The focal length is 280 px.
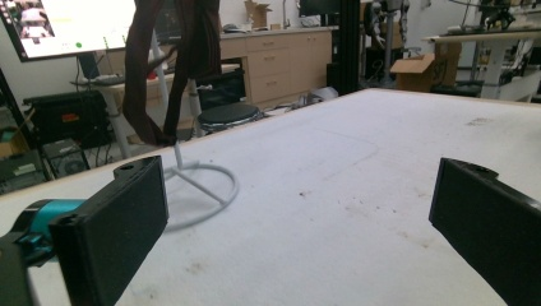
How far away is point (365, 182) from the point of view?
30.0cm

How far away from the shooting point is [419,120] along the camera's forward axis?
0.471 m

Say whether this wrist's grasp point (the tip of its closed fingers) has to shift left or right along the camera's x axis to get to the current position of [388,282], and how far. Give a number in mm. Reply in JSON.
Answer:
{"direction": "right", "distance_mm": 68}

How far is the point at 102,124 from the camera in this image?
7.954ft

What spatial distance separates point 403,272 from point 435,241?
4.4 centimetres

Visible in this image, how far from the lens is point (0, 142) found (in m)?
1.831

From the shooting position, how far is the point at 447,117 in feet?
1.551

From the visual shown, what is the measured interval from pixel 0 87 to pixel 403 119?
2.890 meters

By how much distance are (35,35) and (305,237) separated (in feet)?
5.387

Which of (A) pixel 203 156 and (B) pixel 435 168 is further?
(A) pixel 203 156

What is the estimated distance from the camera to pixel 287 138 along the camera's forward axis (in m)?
0.447

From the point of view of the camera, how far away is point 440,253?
200 mm

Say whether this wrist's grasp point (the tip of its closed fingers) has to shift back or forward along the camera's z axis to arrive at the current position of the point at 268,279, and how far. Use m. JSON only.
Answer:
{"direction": "forward", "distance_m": 0.078}

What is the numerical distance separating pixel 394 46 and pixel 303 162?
12.076 ft

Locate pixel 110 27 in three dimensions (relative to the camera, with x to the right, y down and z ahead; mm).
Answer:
(-865, -678, 1481)

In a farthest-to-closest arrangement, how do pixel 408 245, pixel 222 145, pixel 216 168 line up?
pixel 222 145 > pixel 216 168 > pixel 408 245

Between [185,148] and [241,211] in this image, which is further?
[185,148]

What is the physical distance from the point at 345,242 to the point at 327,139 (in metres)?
0.227

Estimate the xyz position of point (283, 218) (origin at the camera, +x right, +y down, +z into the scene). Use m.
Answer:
(0.012, 0.060, 0.254)

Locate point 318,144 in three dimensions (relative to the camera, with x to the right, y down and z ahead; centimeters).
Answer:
(7.0, -1.2, 41.0)

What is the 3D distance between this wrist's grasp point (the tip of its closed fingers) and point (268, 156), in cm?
27.3

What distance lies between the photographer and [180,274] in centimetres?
20.3

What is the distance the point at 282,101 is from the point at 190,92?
1.416 metres

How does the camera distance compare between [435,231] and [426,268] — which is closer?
[426,268]

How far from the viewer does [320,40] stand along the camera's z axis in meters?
3.246

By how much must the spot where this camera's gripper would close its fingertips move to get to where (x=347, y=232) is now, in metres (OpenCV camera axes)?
(0.054, 0.059, 0.116)

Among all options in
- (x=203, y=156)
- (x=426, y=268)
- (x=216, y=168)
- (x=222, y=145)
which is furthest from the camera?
(x=222, y=145)
